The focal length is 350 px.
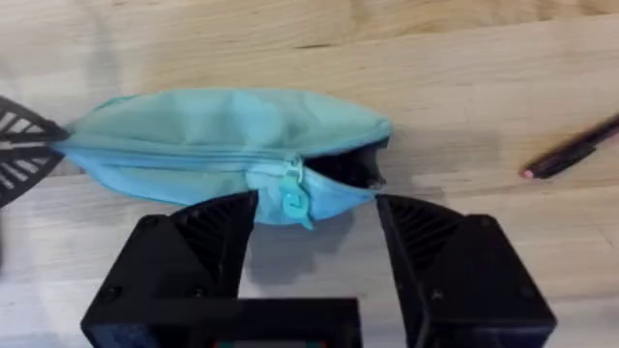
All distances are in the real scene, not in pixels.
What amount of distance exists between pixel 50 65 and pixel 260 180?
0.24 m

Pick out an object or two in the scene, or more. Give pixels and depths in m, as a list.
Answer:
- pen (573, 156): 0.276 m

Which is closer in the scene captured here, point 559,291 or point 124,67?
point 559,291

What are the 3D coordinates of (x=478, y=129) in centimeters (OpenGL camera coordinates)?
(13.5, 3.3, -28.9)

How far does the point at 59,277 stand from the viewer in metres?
0.31

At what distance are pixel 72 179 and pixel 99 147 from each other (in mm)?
133

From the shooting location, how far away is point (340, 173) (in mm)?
238

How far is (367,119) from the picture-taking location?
9.26 inches

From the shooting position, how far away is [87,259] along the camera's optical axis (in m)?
0.30

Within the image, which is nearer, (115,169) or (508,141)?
(115,169)

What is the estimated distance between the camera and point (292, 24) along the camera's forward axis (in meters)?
0.30

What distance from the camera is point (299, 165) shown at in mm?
212

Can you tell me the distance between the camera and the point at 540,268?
0.935ft

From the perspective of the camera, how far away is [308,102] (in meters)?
0.24

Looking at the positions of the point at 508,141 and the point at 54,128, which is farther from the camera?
the point at 508,141

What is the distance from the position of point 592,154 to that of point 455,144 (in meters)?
0.11

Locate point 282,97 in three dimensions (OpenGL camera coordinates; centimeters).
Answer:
(-2.1, 4.9, -24.2)
